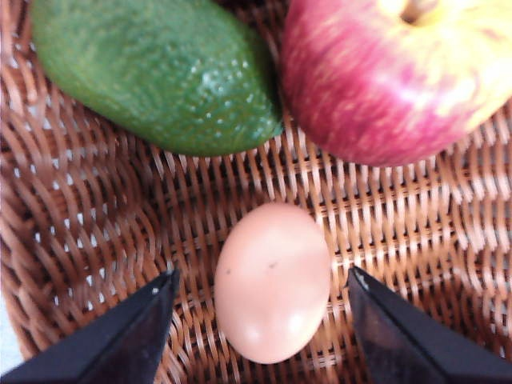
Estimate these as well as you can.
Input: Once the image is turned upside down by a half-turn rotation, is the egg at (273, 272) on the left or right of the apple?
Output: Right
Input: After a left-right flip of the picture, where would the egg at (273, 272) sit relative to the apple: right or left?
Output: Right
Input: Which of the egg at (273, 272) or the apple sits with a smaller gap to the image's upper border?
Output: The apple
